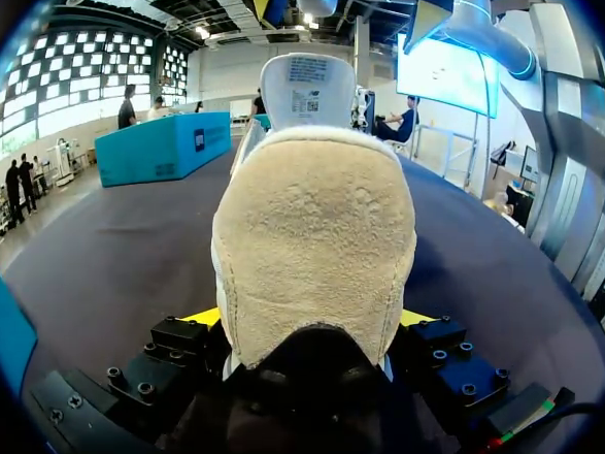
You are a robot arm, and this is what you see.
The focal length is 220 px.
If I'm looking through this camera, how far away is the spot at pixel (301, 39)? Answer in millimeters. 4501 millimeters
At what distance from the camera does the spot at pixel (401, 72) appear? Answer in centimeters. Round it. 148 centimeters
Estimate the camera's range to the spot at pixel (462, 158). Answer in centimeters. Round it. 261 centimeters
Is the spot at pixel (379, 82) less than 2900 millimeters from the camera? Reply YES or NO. NO
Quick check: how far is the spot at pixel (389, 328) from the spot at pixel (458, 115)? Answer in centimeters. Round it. 376 centimeters
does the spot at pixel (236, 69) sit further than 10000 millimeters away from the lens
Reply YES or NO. NO
